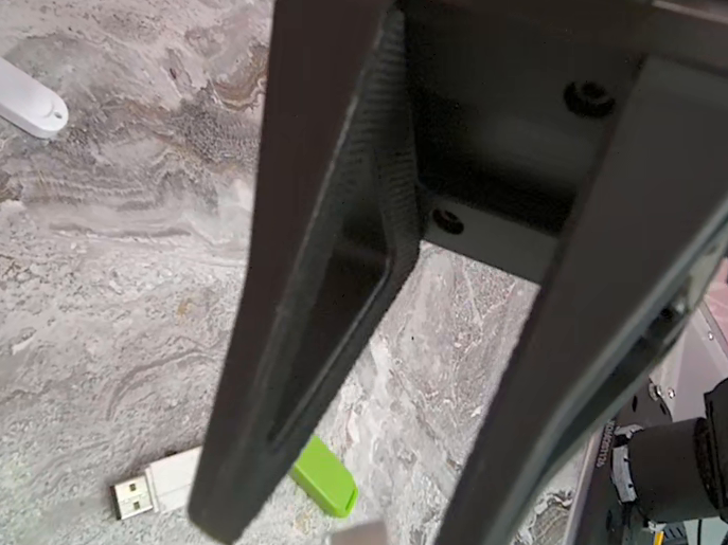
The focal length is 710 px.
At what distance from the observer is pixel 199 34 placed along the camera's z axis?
0.356 metres

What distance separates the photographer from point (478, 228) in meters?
0.147

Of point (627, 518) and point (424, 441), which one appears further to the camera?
point (627, 518)

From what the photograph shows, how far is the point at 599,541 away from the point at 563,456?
38.7 centimetres

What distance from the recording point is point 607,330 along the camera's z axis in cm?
9.0

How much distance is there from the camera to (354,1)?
109mm

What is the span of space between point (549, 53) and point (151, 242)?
0.230 metres

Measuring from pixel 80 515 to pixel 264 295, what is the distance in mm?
183

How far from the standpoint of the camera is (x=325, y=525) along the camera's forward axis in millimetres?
320

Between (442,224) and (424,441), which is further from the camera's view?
(424,441)

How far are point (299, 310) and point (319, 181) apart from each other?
18mm

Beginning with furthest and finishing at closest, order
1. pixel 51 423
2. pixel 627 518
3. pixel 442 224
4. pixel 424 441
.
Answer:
pixel 627 518 > pixel 424 441 > pixel 51 423 > pixel 442 224

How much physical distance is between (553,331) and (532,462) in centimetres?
1.6

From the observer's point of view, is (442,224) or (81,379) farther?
(81,379)

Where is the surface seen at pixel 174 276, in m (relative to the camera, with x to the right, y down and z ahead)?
(-0.079, 0.001, 0.304)

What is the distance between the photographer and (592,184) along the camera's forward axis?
0.094 meters

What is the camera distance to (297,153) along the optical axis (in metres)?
0.106

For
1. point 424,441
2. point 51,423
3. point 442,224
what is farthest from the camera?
point 424,441

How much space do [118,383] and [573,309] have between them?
220 mm

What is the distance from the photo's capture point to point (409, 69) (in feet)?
0.397

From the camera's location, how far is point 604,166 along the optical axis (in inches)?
3.68

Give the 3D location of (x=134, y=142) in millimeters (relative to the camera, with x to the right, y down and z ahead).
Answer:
(-98, -52, 310)

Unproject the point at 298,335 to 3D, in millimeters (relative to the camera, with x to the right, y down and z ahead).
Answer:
(-9, 9, 104)
